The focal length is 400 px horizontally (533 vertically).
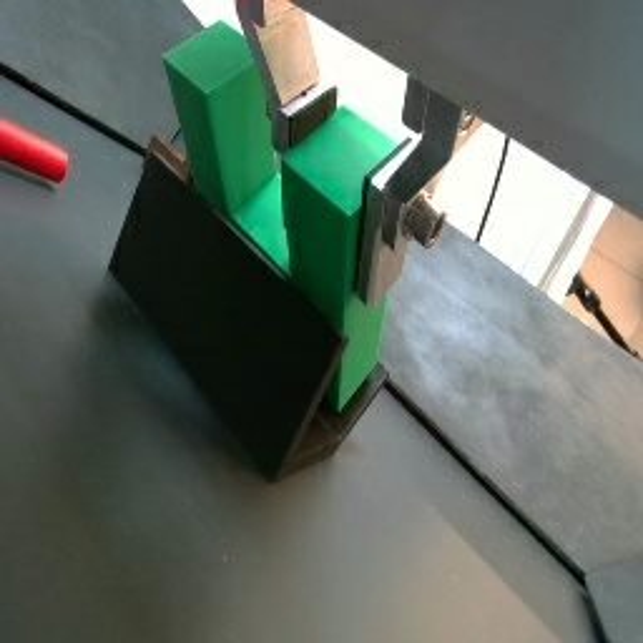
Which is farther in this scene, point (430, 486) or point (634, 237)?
point (634, 237)

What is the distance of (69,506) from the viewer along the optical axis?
0.291 ft

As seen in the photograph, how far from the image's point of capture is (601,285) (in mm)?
3697

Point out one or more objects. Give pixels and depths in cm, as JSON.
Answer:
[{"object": "dark fixture", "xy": [227, 340], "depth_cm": 15.8}]

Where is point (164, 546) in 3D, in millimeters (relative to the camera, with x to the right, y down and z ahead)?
(-37, 41, 97)

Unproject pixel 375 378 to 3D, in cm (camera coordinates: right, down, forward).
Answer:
(3.3, 2.1, 20.9)

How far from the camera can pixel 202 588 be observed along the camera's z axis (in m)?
0.094

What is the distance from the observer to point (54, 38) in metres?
0.387

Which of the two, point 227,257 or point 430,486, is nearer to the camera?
point 227,257

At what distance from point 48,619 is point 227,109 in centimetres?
13.4

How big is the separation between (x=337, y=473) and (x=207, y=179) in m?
0.116

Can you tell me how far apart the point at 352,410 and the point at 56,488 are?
0.447 feet

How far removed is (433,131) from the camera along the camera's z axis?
10.1 cm

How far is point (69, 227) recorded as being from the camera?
0.660ft

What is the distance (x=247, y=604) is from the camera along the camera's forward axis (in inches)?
3.90

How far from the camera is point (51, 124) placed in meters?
0.332

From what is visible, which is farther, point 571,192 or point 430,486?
point 571,192

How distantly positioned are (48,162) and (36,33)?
243 mm
